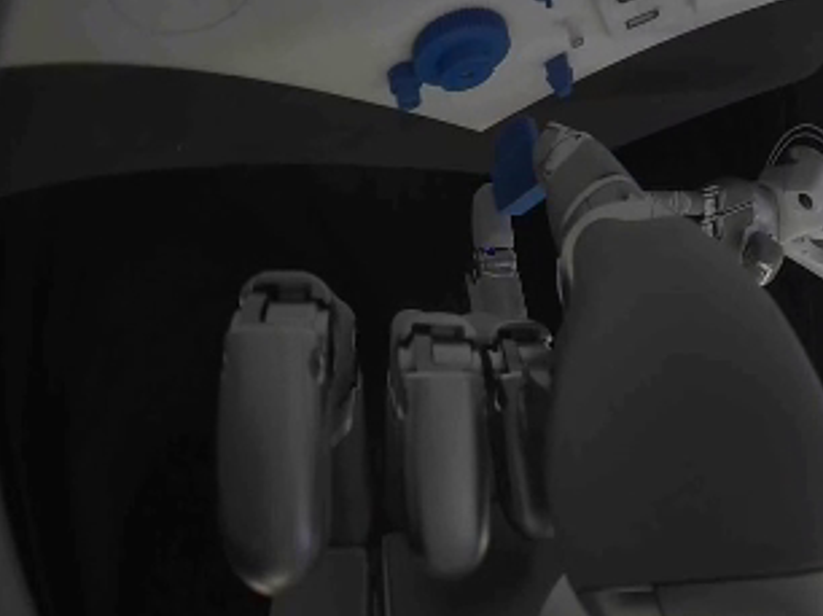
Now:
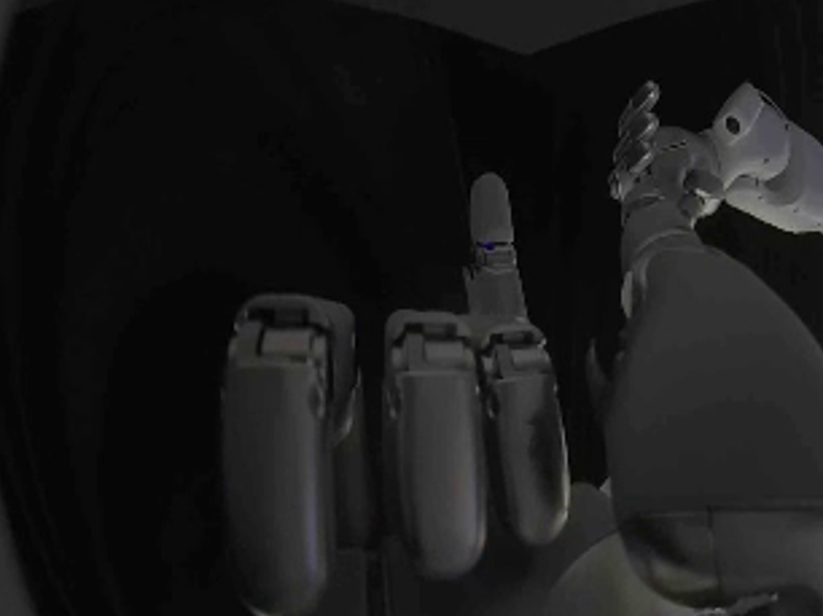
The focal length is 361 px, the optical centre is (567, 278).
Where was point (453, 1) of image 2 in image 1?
[473, 151]
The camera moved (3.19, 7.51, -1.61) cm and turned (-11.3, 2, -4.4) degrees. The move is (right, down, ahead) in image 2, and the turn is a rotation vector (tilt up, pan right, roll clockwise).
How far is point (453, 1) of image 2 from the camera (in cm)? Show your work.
In image 1: (473, 151)
Lens distortion: too large to triangulate
Estimated depth ≈ 41.0 cm
